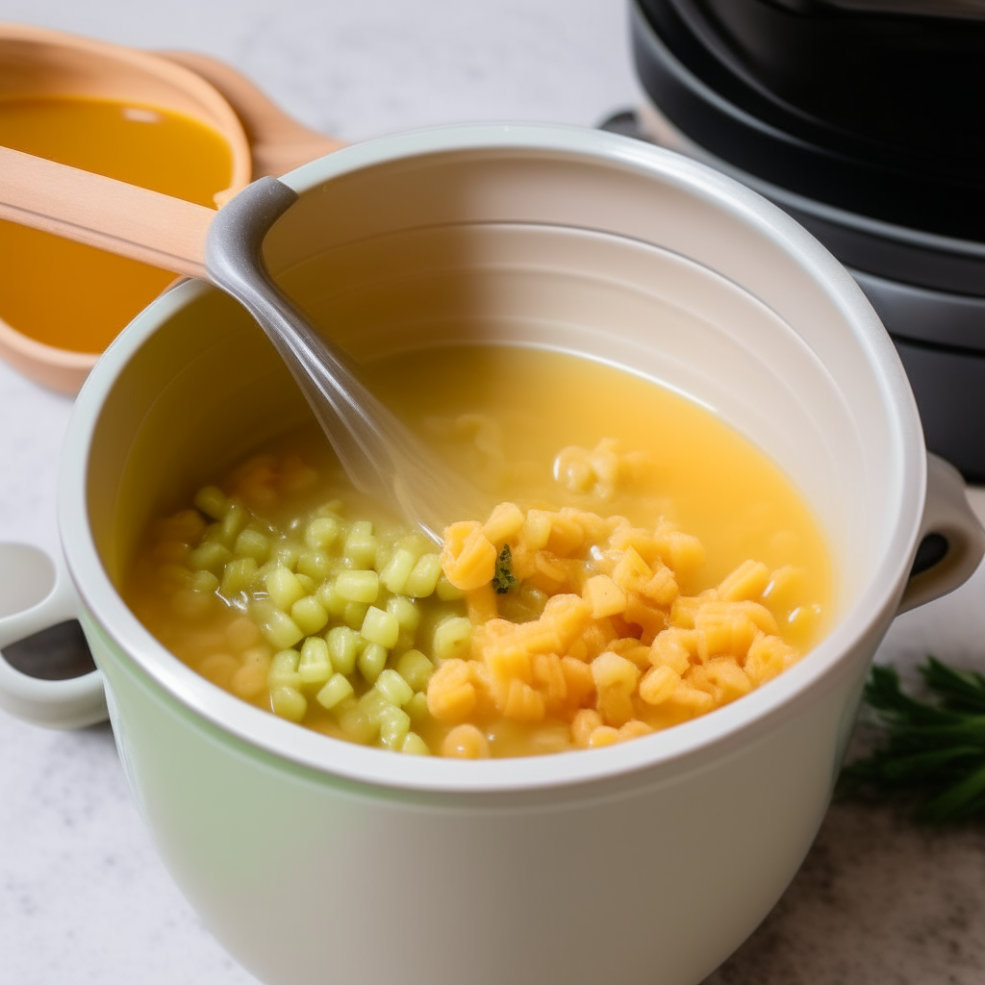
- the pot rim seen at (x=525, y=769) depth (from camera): 37.5 centimetres
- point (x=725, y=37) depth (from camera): 56.0 centimetres
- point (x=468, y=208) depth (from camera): 51.8 centimetres
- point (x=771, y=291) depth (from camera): 49.0 centimetres
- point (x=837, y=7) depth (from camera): 52.6 centimetres
